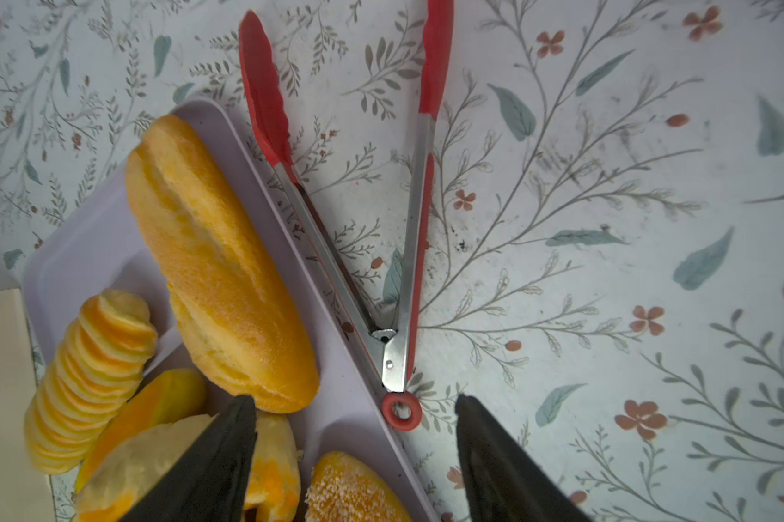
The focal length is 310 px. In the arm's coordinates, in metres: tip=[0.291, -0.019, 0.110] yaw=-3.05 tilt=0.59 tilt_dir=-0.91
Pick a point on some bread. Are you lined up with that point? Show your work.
Bread: pixel (246, 340)
Where the gripper would land: (402, 337)
Gap right in the picture ≈ -0.076 m
Gap up in the picture ≈ 0.001 m
Picture right, in the arm's axes = (cos(yaw), sin(yaw)) = (cos(-3.05), sin(-3.05)) = (-0.996, -0.091)
Picture up, in the arm's axes = (-sin(yaw), cos(yaw)) = (0.091, -0.996)
Move = gap right · picture right + gap up · picture up = -0.076 · (-0.996, -0.091) + 0.001 · (0.091, -0.996) = (0.076, 0.006) m
New position = tip + move = (0.291, -0.019) + (0.076, 0.006) = (0.367, -0.013) m
Distance to move = √(0.076² + 0.006²) = 0.076 m
Lined up (within 0.02 m)? 0.076 ≥ 0.02, so no
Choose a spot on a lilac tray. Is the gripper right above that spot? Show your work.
Lilac tray: pixel (95, 255)
Where the gripper would land: (402, 337)
Gap right in the picture ≈ -0.271 m
Gap up in the picture ≈ 0.039 m
Picture right, in the arm's axes = (cos(yaw), sin(yaw)) = (cos(-3.05), sin(-3.05)) = (-0.996, -0.091)
Picture up, in the arm's axes = (-sin(yaw), cos(yaw)) = (0.091, -0.996)
Move = gap right · picture right + gap up · picture up = -0.271 · (-0.996, -0.091) + 0.039 · (0.091, -0.996) = (0.273, -0.014) m
New position = tip + move = (0.291, -0.019) + (0.273, -0.014) = (0.564, -0.033) m
Distance to move = √(0.273² + (-0.014)²) = 0.273 m
Lined up (within 0.02 m)? 0.273 ≥ 0.02, so no
